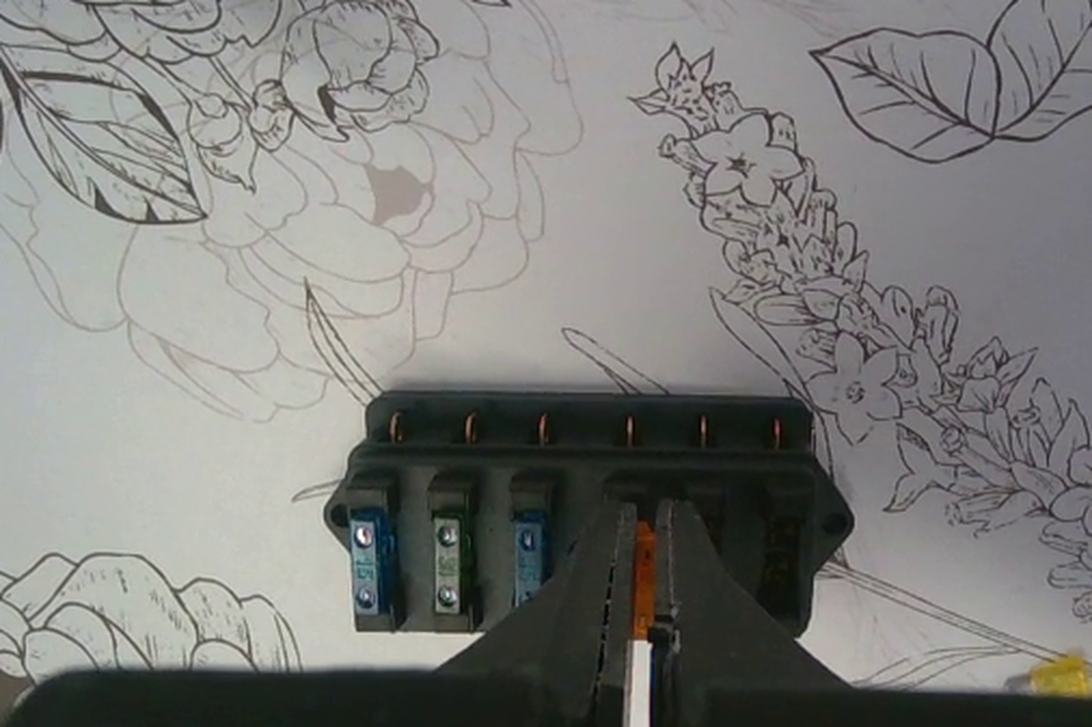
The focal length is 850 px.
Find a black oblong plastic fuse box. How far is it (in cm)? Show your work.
Position in the image: (601, 464)
Edge pixels: (326, 509), (851, 512)
Apparent span = sqrt((851 - 326)**2 + (512 - 509)**2) = 525 px
Physical span ~ 10.6 cm
Distance = focal length * physical span / apparent span = 850 * 10.6 / 525 = 17.2 cm
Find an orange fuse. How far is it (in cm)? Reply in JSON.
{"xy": [644, 557], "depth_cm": 11.7}
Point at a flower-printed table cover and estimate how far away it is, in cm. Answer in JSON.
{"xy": [993, 290], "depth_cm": 18.1}
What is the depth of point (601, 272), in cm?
18.0
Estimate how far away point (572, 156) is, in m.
0.175
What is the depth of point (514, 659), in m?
0.080
